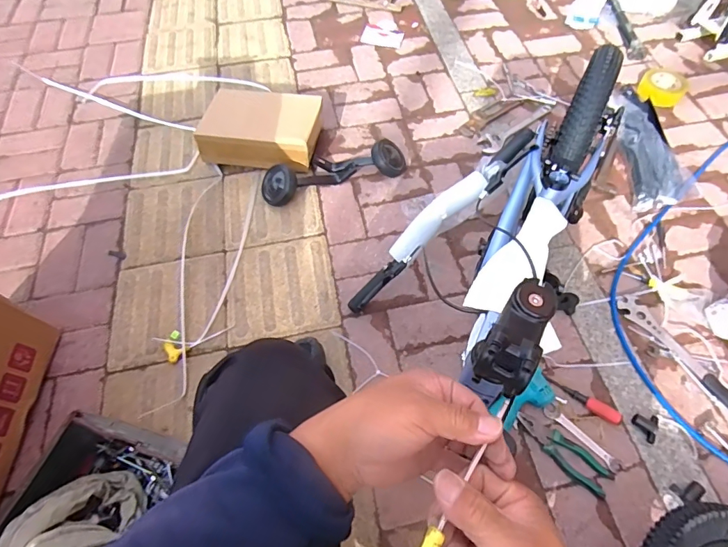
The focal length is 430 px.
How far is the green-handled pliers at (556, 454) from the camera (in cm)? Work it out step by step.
Opposite edges: (518, 418), (605, 493)
Actual size across the view ≈ 21.1 cm
Apparent size = √((605 - 518)² + (493 - 418)²) = 115 px
Depth = focal length · actual size / apparent size = 430 · 21.1 / 115 = 78.9 cm
